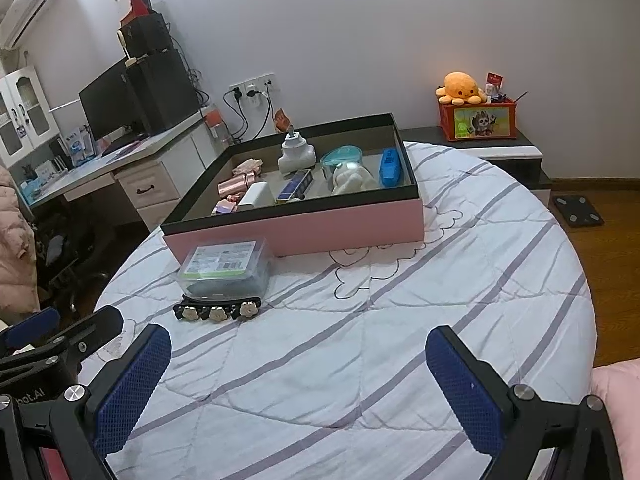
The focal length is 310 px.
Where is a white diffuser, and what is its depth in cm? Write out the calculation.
Location: (295, 153)
Opposite edges: (282, 155), (313, 146)
Apparent size = √((313 - 282)² + (155 - 146)²) = 32 px
True size ≈ 4.8 cm
Depth = focal length × true size / apparent size = 310 × 4.8 / 32 = 46.5 cm
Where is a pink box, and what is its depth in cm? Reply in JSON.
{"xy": [302, 232], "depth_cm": 29.5}
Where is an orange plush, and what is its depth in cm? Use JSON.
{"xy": [461, 88], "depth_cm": 96.1}
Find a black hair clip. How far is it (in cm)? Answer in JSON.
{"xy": [218, 309], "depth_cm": 26.6}
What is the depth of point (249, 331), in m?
0.250
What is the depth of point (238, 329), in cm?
25.6
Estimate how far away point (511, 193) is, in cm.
28.1
